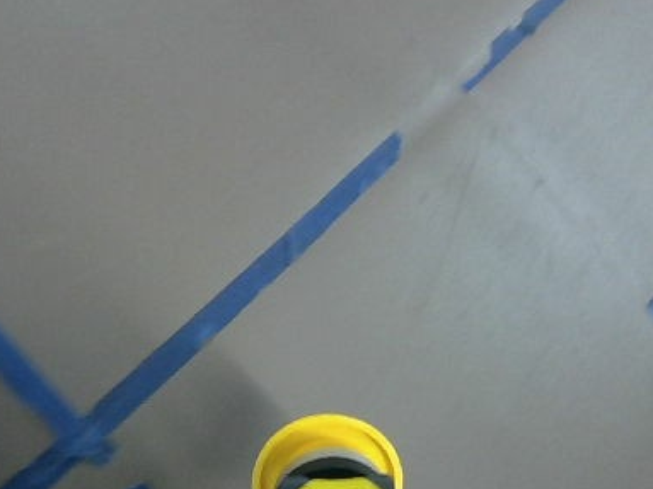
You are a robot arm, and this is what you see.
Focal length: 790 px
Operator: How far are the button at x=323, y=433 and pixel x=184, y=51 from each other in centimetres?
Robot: 18.4
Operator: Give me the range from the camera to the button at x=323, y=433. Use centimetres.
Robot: 18.7
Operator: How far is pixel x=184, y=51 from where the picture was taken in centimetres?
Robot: 31.4
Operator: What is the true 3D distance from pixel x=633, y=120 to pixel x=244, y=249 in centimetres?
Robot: 26.2
